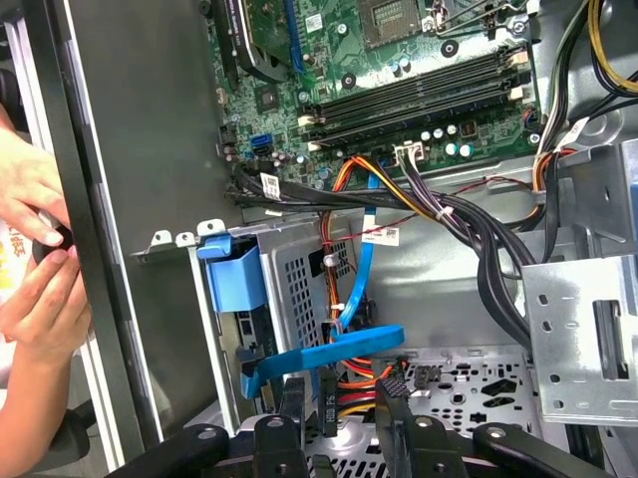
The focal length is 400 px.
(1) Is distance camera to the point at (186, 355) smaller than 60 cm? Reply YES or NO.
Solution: YES.
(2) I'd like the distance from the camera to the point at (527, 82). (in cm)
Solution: The depth of the point at (527, 82) is 24.5 cm.
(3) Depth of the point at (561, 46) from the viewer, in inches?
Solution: From the lens, the point at (561, 46) is about 9.5 in away.
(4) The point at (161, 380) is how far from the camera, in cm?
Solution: The point at (161, 380) is at a depth of 23.1 cm.
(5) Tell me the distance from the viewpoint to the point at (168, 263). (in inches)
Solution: The camera is separated from the point at (168, 263) by 10.5 in.
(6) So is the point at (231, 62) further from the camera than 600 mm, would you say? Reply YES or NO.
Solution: NO.
